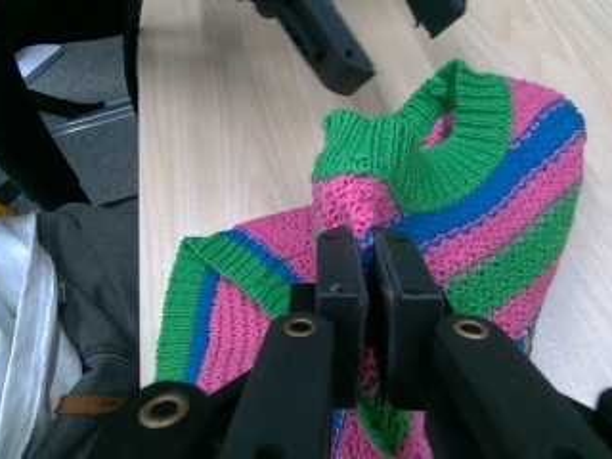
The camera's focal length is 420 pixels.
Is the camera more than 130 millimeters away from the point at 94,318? Yes
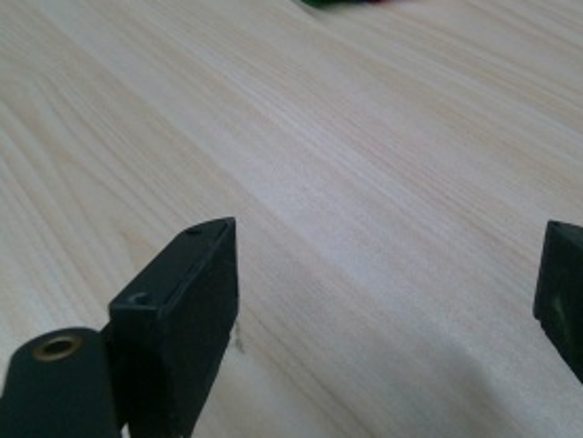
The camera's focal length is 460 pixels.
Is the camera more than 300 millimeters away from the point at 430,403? No
